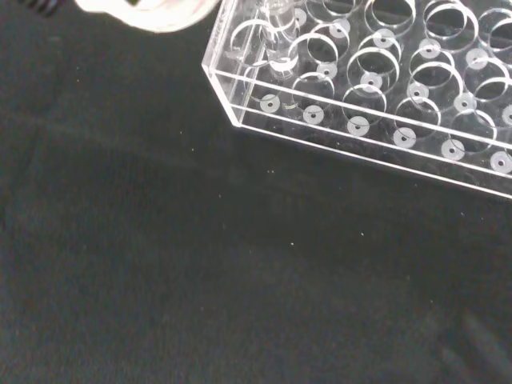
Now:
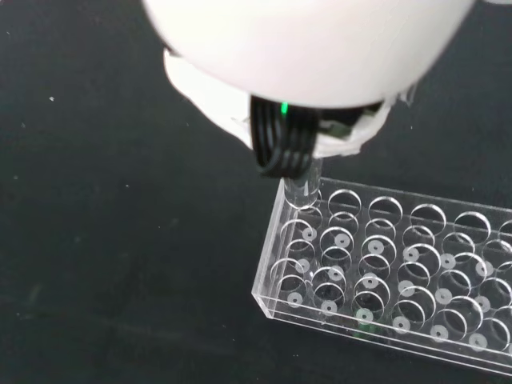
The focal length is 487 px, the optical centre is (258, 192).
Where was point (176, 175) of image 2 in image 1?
out of view
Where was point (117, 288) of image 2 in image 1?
[45, 79]
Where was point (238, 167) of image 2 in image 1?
out of view
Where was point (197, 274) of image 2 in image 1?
[149, 66]
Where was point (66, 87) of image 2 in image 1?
out of view
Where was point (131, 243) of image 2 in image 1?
[64, 22]
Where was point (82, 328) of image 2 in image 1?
[2, 126]
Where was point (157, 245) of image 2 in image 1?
[97, 26]
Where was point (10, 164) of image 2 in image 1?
out of view
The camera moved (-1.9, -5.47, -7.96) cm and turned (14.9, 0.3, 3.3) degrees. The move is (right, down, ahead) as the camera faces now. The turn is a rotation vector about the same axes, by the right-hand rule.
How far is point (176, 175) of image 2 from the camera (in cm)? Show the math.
Same point in image 1: out of view, so can't triangulate
Depth by eye ~ 39.9 cm
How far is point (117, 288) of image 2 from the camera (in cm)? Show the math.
Same point in image 1: (45, 79)
Lens distortion: small
Corrected for the turn = (45, 79) rotated by (-14.9, -0.3, -3.3) degrees = (44, 220)
Parallax in x = 44 - 117 = -73 px
Pixels from centre = 44 - 258 = -214 px
Depth = (focal length * move right - pixels from centre * move ahead) / parallax = (487 * (-1.9) - (-214) * (-7.96)) / (-73) = (-925.3 - 1703.44) / (-73) = -2628.74 / (-73) = 36.0 cm
